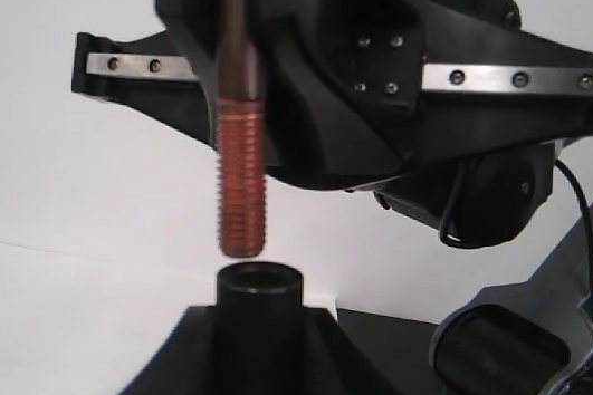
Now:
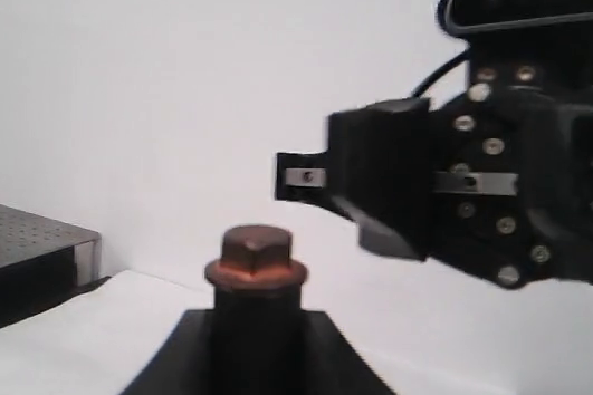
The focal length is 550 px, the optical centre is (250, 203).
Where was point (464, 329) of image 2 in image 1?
[292, 251]
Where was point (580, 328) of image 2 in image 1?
[386, 235]
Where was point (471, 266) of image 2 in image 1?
moved
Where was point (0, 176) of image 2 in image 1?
out of view
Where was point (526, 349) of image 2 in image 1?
[345, 261]
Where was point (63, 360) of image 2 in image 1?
out of view
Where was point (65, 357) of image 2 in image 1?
out of view
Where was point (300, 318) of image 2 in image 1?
on the gripper
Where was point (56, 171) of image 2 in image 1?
out of view
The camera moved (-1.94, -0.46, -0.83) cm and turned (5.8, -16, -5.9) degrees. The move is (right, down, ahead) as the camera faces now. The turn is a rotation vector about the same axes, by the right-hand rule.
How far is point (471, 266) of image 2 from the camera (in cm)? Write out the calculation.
Match in image 1: it moved, so can't triangulate
Estimated depth ≈ 18.3 cm
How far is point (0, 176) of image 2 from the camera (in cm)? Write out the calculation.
Match in image 1: out of view, so can't triangulate
Estimated depth ≈ 87.6 cm
